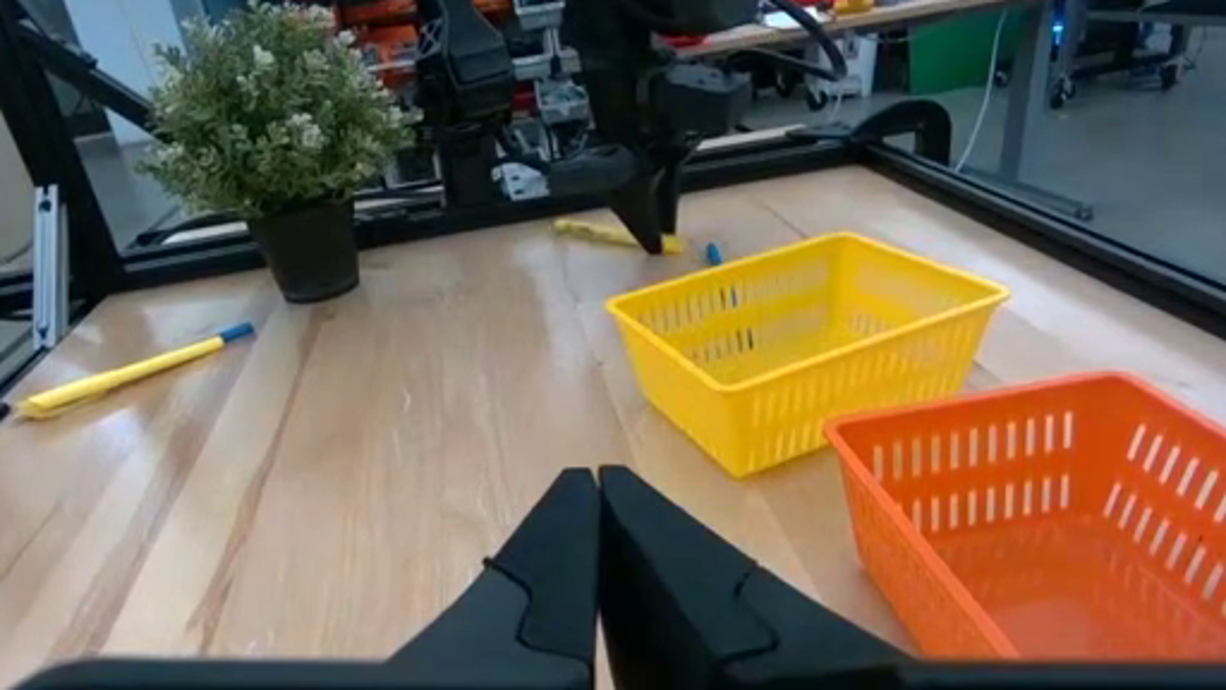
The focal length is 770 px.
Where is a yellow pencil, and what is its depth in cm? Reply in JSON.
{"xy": [51, 401], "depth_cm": 50.6}
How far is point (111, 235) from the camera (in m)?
0.713
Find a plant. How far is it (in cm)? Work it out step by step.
Location: (281, 120)
Endpoints: (165, 186), (353, 48)
Size in the image = √((353 - 165)² + (186 - 48)²) = 233 px
True size ≈ 16.7 cm
Depth = focal length × true size / size in the image = 770 × 16.7 / 233 = 55.2 cm
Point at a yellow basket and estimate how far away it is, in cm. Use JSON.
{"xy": [824, 329], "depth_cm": 43.6}
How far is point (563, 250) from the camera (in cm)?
64.2
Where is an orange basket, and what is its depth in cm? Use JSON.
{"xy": [1064, 509], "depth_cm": 28.6}
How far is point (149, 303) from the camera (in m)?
0.687
